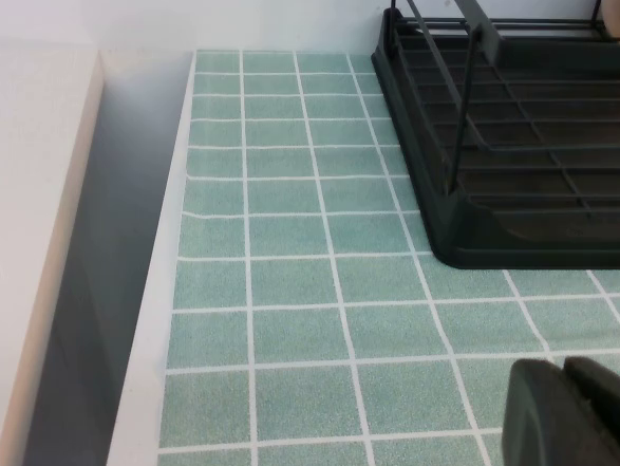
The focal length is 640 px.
Q1. From this vantage point, how far off is the dish rack located at (524, 172)? Report lengths in cm.
A1. 41.9

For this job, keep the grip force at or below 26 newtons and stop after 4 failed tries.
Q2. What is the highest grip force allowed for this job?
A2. The highest grip force allowed is 26 newtons.

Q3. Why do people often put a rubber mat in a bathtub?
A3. A rubber mat gives grip so people are less likely to slip on the wet surface.

Q4. Kindly provide the distance between the spot at (598, 440) and the dish rack located at (524, 172). Report lengths in cm.
A4. 35.6

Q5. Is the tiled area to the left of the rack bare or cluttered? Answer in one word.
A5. Bare

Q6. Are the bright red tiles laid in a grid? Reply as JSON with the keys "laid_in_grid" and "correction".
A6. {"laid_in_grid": true, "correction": "The tiles are pale green, not bright red."}

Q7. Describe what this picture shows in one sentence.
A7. A dark rack stands on a pale green tiled surface with white grout lines, and part of a black gripper shows in the lower right corner.

